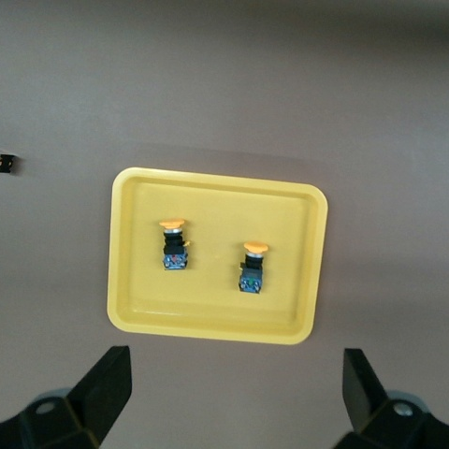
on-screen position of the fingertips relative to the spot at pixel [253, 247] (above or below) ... Below.
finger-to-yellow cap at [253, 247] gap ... 41.6 cm.
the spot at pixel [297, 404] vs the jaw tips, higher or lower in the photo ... Lower.
